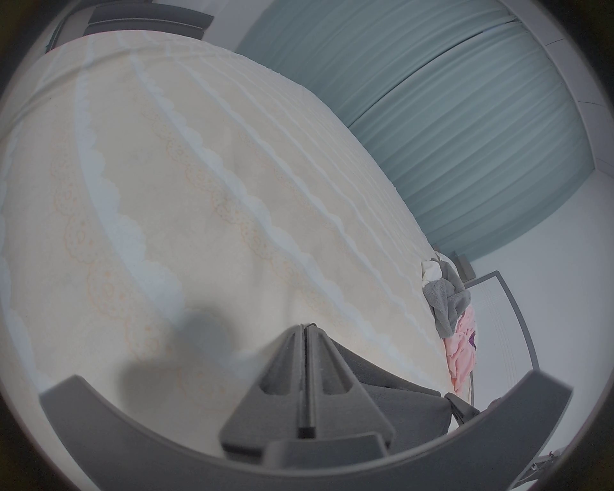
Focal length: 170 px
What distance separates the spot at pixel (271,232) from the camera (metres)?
0.113 metres
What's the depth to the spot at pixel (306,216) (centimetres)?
14.8 centimetres
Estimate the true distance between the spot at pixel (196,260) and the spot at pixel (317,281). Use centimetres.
8.2 centimetres
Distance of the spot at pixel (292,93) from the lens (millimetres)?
419 millimetres
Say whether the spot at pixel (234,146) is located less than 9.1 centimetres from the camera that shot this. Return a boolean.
false
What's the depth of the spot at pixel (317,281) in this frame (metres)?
0.121 metres
